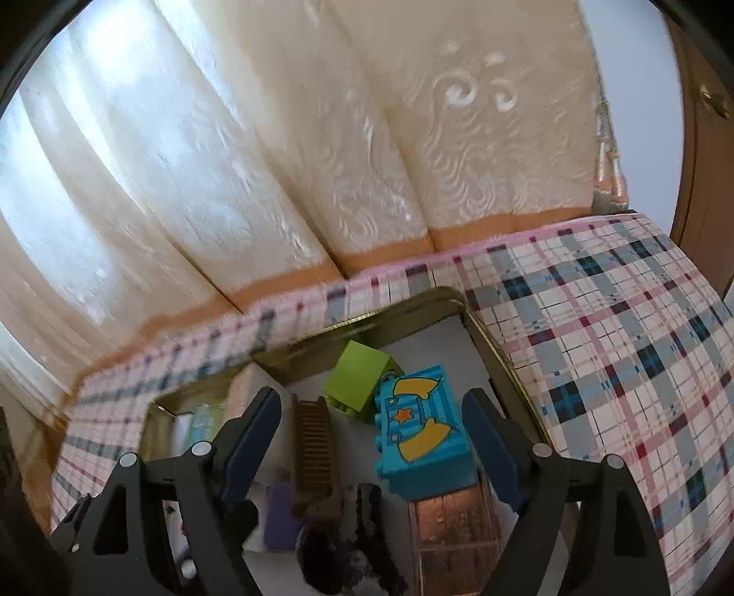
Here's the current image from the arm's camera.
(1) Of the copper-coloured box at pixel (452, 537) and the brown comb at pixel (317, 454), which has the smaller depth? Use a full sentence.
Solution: In the comparison between the copper-coloured box at pixel (452, 537) and the brown comb at pixel (317, 454), the closer to the camera is the copper-coloured box.
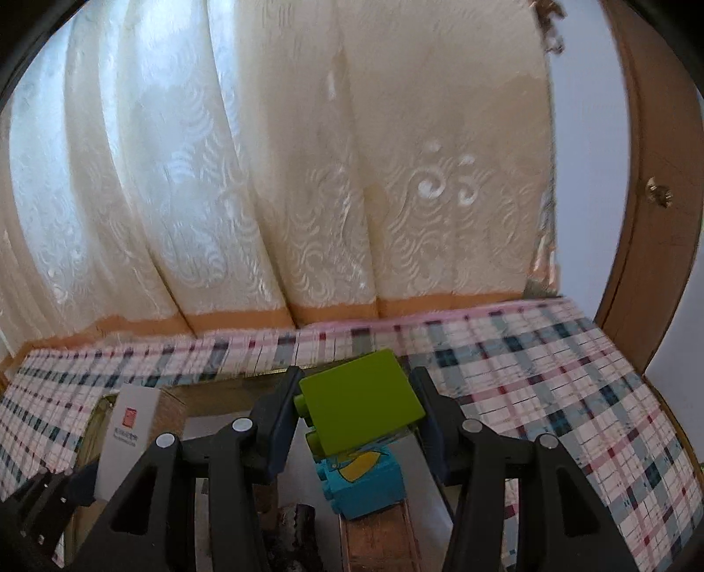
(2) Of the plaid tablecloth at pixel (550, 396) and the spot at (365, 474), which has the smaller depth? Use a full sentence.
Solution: In the comparison between the plaid tablecloth at pixel (550, 396) and the spot at (365, 474), the closer to the camera is the spot at (365, 474).
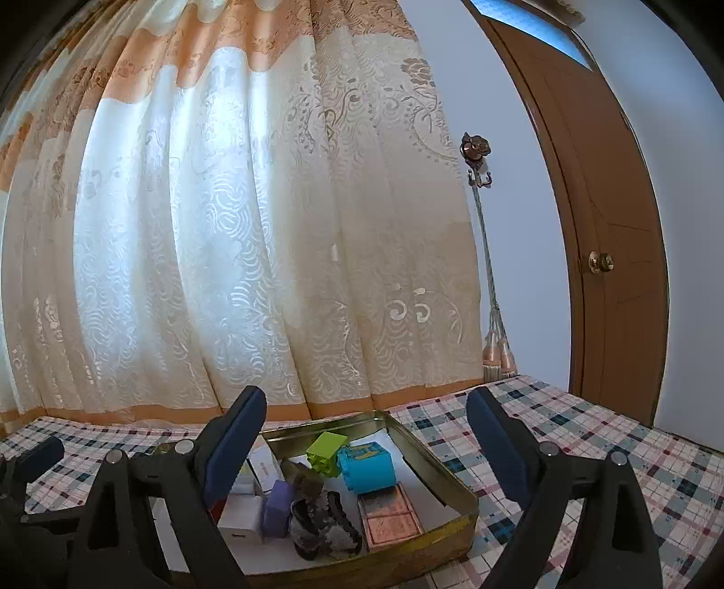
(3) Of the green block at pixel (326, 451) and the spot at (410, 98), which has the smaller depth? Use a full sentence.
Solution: In the comparison between the green block at pixel (326, 451) and the spot at (410, 98), the closer to the camera is the green block at pixel (326, 451).
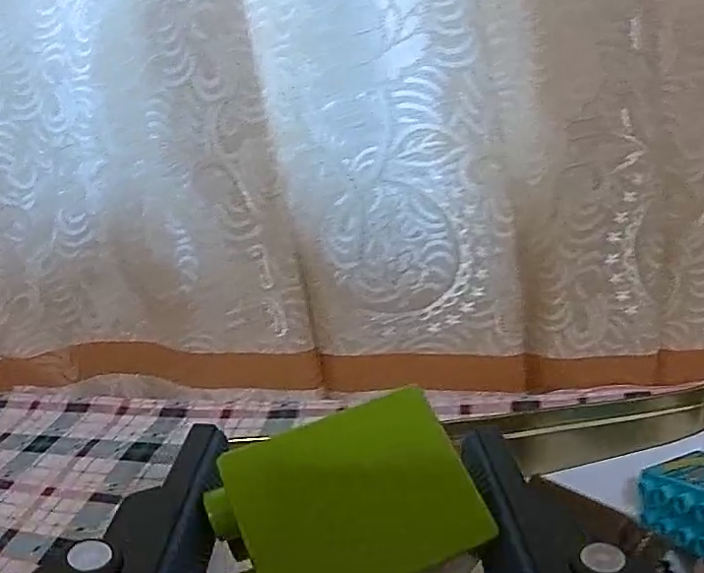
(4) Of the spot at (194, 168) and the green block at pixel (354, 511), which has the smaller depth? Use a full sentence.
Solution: In the comparison between the spot at (194, 168) and the green block at pixel (354, 511), the closer to the camera is the green block at pixel (354, 511).
